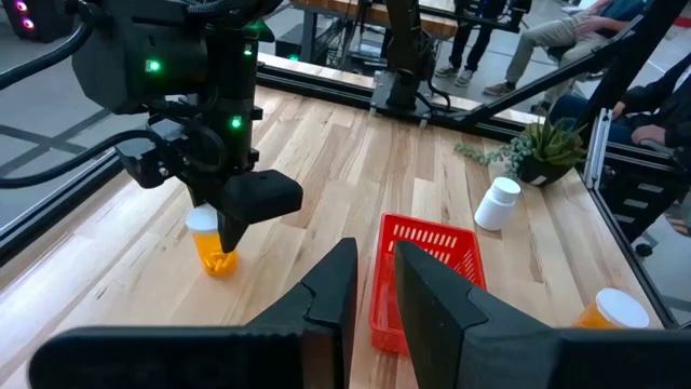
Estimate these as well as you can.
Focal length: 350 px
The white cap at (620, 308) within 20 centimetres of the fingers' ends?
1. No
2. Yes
1.
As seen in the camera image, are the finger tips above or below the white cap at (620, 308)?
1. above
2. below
1.
